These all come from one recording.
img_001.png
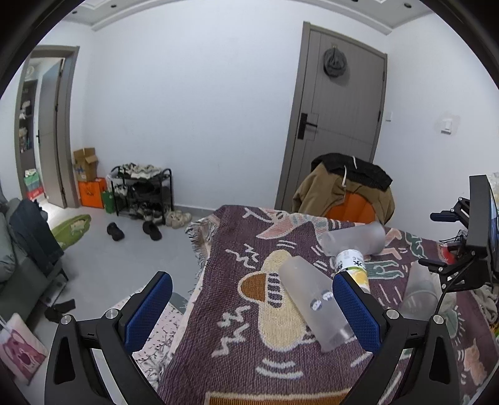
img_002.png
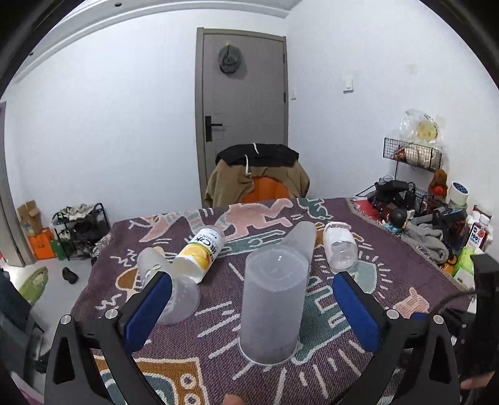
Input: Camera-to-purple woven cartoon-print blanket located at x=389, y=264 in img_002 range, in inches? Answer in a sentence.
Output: I'd say 13.6 in.
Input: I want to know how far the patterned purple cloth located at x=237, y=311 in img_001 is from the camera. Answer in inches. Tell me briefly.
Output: Depth: 10.1 in.
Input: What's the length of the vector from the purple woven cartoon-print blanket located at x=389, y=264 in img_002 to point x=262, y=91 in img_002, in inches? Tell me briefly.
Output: 69.4 in or so.
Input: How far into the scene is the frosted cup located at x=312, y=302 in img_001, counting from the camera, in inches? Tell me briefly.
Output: Looks like 8.7 in.
